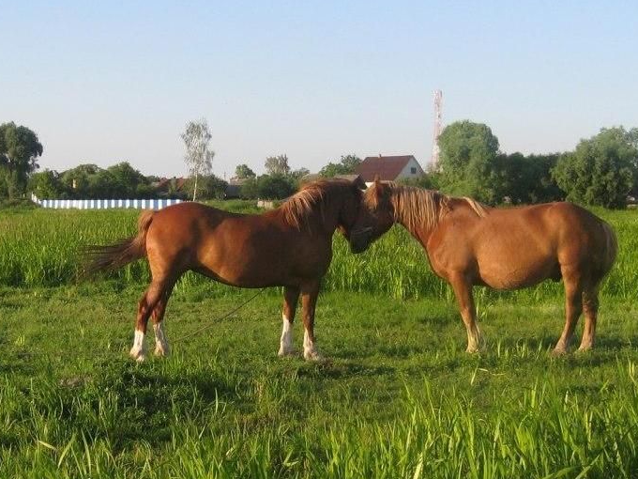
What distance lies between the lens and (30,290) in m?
11.9

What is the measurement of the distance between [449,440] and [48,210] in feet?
95.4

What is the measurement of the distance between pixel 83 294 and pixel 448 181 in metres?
41.8

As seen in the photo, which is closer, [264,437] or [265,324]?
[264,437]

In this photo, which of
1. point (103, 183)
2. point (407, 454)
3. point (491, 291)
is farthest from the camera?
point (103, 183)

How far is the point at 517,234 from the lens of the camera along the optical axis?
799 centimetres

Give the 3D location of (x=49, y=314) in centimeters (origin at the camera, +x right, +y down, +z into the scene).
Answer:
(-307, 85, 974)

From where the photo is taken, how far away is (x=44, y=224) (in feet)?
60.6

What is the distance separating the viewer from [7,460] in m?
4.04

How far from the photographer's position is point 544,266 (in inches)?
315

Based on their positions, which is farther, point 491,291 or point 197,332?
point 491,291

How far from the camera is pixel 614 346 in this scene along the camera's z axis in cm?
827

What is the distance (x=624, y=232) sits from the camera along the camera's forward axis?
61.7 ft

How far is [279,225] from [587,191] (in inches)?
1539

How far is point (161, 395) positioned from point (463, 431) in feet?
8.14

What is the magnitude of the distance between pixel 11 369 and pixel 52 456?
2.67m

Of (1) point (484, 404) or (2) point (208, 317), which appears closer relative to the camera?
(1) point (484, 404)

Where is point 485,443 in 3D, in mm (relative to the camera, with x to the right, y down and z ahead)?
(654, 807, 3500)

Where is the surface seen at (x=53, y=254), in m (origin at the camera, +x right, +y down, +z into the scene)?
(-4.10, 0.22, 13.22)

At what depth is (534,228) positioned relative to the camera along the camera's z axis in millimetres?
7978

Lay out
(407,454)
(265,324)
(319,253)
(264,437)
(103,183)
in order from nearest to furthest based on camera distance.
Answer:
1. (407,454)
2. (264,437)
3. (319,253)
4. (265,324)
5. (103,183)

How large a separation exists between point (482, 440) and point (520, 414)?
2.65ft

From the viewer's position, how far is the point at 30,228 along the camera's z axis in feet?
55.7
